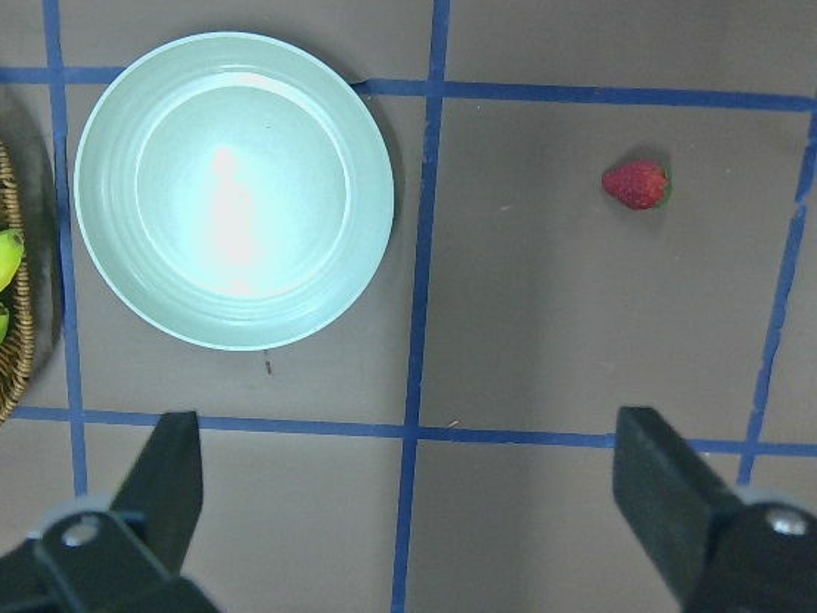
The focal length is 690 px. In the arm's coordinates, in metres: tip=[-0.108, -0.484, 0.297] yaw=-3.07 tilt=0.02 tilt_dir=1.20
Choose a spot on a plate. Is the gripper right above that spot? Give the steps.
Plate: pixel (235, 181)
Spot straight below the gripper: (389, 219)
Gap right in the picture ≈ -0.099 m
Gap up in the picture ≈ 0.023 m
Picture right, in the arm's axes = (cos(yaw), sin(yaw)) = (cos(-3.07), sin(-3.07)) = (-0.997, -0.072)
Picture up, in the arm's axes = (-sin(yaw), cos(yaw)) = (0.072, -0.997)
Move = gap right × picture right + gap up × picture up = -0.099 × (-0.997, -0.072) + 0.023 × (0.072, -0.997) = (0.100, -0.016) m
New position = tip + move = (-0.108, -0.484) + (0.100, -0.016) = (-0.008, -0.500) m
Distance to move = √(0.100² + (-0.016)²) = 0.101 m
Lined up (within 0.02 m)? 0.101 ≥ 0.02, so no
